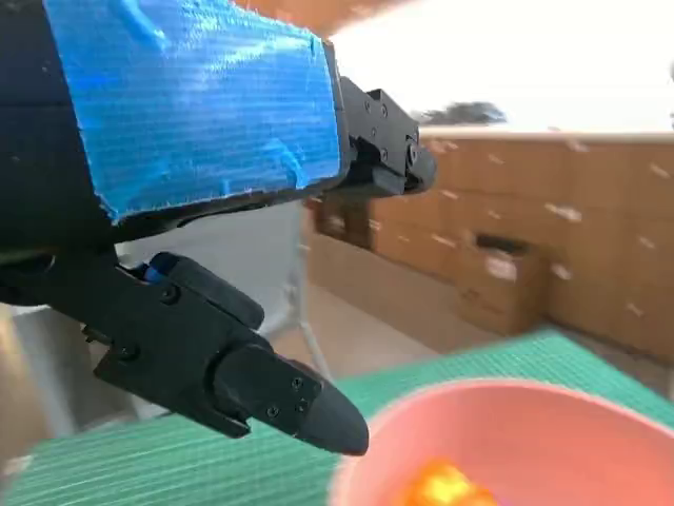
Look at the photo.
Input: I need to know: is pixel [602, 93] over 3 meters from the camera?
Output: no
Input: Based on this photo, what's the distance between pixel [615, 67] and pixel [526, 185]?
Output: 0.53 meters
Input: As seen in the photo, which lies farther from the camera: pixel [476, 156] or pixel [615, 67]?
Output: pixel [476, 156]
